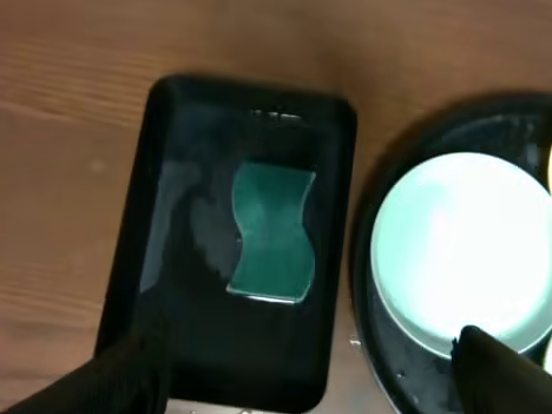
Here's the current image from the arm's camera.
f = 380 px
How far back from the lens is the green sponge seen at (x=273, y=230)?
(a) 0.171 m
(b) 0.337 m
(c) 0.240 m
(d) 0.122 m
(b)
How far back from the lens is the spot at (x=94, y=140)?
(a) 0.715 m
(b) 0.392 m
(b)
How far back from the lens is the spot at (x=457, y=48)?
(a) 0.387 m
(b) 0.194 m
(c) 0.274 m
(a)
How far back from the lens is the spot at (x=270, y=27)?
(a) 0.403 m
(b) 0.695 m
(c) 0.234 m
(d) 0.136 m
(a)
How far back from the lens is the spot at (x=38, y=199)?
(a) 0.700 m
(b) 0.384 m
(b)
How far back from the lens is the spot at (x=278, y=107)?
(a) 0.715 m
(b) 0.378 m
(b)
